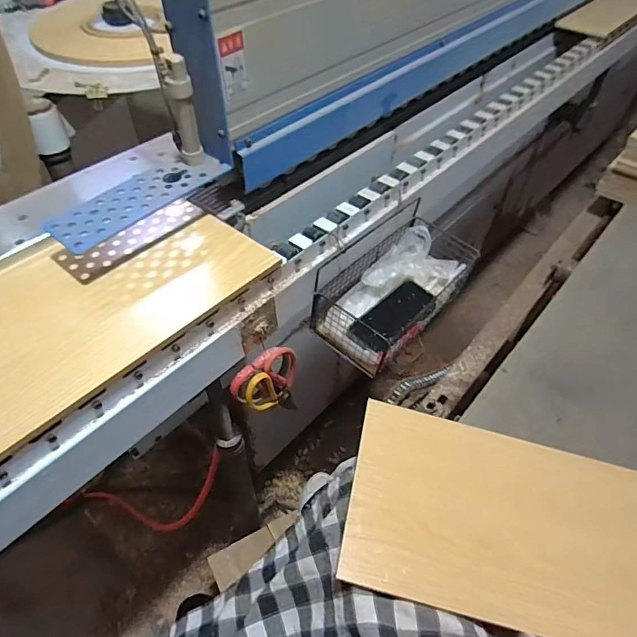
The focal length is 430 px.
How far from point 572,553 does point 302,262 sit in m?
0.491

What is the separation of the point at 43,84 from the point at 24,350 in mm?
749

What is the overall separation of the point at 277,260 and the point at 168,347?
0.568 ft

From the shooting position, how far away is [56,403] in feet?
1.394

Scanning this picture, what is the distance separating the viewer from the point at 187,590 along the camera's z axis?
1.050 m

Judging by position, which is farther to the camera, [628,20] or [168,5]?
[628,20]

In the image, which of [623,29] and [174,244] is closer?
[174,244]

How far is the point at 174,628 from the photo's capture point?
1.945ft

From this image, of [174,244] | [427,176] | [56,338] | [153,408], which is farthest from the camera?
[427,176]

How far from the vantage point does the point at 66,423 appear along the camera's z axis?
0.403 m

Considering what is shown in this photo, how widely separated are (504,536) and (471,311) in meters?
1.523

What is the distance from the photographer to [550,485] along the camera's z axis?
0.548 meters

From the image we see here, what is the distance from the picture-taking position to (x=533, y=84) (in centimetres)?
98.5

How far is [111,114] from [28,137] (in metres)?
0.171

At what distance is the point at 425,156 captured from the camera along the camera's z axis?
2.494 feet

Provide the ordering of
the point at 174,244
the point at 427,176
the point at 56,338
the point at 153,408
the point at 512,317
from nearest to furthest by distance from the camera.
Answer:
1. the point at 56,338
2. the point at 153,408
3. the point at 174,244
4. the point at 427,176
5. the point at 512,317

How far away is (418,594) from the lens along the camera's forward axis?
0.432 meters

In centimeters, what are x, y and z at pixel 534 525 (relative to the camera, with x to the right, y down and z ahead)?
(26.4, 25.5, 51.1)

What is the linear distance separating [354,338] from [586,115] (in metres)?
1.359

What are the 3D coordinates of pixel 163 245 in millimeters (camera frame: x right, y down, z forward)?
(-211, -95, 600)

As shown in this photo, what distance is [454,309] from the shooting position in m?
1.986

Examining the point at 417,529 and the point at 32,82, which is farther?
the point at 32,82

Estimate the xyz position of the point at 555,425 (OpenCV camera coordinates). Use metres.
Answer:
(0.362, 0.168, 0.660)
